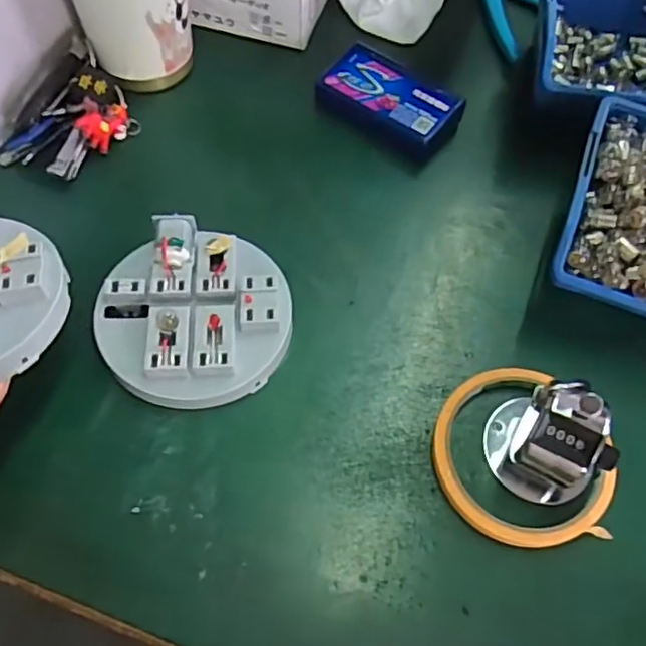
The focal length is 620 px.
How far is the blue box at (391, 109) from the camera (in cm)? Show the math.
Endpoints: (329, 68), (453, 136)
Real size ~ 9.5 cm
Size in pixels = sqrt((453 - 329)**2 + (136 - 68)**2) = 141 px
Depth = focal length * real size / size in pixels = 620 * 9.5 / 141 = 41.8 cm
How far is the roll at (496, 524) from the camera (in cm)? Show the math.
Endpoints: (434, 470), (617, 470)
Real size ~ 9.4 cm
Size in pixels = 617 - 434 = 183 px
Depth = focal length * real size / size in pixels = 620 * 9.4 / 183 = 31.8 cm
